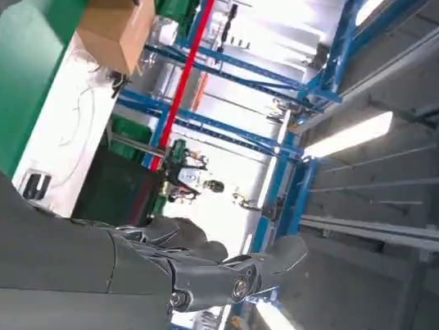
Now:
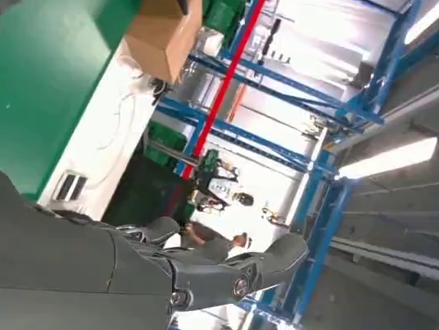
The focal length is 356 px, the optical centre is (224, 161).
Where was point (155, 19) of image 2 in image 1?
[106, 11]
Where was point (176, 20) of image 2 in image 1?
[128, 11]
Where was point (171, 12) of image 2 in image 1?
[122, 3]
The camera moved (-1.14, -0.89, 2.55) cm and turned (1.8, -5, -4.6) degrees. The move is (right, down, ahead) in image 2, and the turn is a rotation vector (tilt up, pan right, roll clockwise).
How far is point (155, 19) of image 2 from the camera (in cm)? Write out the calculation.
Match in image 1: (106, 11)
Lens distortion: small
With the camera's turn undone = (106, 11) rotated by (-1.8, 5, 4.6) degrees = (152, 20)
Parallax in x = 152 - 155 = -3 px, too small to triangulate
Depth by eye ≈ 83.6 cm
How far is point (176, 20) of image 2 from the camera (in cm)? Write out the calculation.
Match in image 1: (128, 11)
Lens distortion: small
With the camera's turn undone = (128, 11) rotated by (-1.8, 5, 4.6) degrees = (173, 21)
Parallax in x = 173 - 176 = -3 px, too small to triangulate
Depth by eye ≈ 83.3 cm
